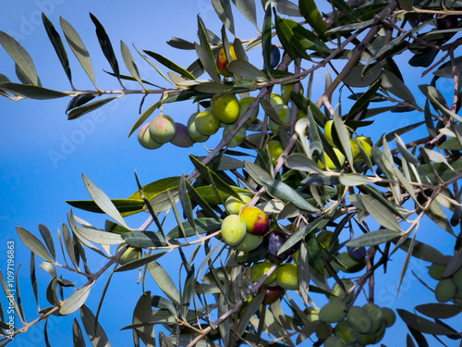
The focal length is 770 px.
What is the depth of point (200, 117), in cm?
57.1
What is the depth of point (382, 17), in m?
0.541
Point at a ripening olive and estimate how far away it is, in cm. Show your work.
Pixel: (233, 229)
Edges: (232, 246), (235, 215)
Size in the image = √((235 − 232)² + (246 − 215)²) = 31 px
Physical size ≈ 2.0 cm
Depth = focal length × physical size / size in the image = 770 × 2.0 / 31 = 49.7 cm
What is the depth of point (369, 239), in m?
0.464
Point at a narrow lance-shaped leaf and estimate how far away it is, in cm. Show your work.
Pixel: (79, 49)
Edges: (62, 18), (100, 91)
Size in the image = √((100 − 62)² + (91 − 18)²) = 82 px
Physical size ≈ 5.9 cm
Depth = focal length × physical size / size in the image = 770 × 5.9 / 82 = 55.4 cm
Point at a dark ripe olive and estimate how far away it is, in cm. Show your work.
Pixel: (275, 245)
Edges: (272, 230), (280, 262)
Size in the image = √((280 − 272)² + (262 − 230)²) = 33 px
Physical size ≈ 2.1 cm
Depth = focal length × physical size / size in the image = 770 × 2.1 / 33 = 49.0 cm
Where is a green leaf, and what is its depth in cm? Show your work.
Pixel: (117, 203)
Edges: (66, 202), (143, 206)
Size in the image = √((143 − 66)² + (206 − 202)²) = 77 px
Physical size ≈ 5.3 cm
Depth = focal length × physical size / size in the image = 770 × 5.3 / 77 = 53.0 cm
